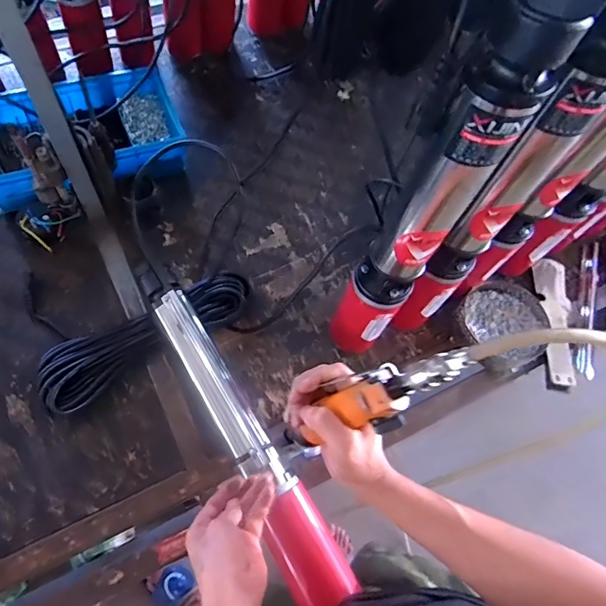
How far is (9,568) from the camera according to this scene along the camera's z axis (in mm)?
534

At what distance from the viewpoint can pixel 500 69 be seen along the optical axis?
32.8 cm

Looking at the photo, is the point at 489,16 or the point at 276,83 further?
the point at 276,83

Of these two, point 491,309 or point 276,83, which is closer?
point 491,309

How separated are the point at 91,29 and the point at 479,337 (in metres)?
0.910

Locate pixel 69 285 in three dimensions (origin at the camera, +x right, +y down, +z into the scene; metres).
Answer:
(-0.395, -0.029, 0.700)

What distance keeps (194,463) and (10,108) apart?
0.694 metres

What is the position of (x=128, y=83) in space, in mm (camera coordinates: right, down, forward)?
(-345, -428, 829)

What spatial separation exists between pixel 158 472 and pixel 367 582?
313 mm

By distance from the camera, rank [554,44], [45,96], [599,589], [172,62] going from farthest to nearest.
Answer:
[172,62] > [45,96] > [599,589] > [554,44]

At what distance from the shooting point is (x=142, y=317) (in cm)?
68.1

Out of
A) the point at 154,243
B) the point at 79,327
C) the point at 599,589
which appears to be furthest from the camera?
the point at 154,243

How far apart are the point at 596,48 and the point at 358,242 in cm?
48.4

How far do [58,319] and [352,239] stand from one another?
0.528 meters

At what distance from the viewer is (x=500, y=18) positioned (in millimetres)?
314

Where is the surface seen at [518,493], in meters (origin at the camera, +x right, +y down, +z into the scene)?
(0.775, 0.705, 1.769)

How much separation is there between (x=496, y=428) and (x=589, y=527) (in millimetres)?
438

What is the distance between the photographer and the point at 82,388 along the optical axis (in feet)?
1.995

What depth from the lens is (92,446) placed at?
0.607 meters

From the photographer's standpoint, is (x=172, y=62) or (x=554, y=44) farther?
(x=172, y=62)

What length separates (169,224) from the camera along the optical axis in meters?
0.780

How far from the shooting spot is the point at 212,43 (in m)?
0.983

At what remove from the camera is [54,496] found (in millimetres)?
574
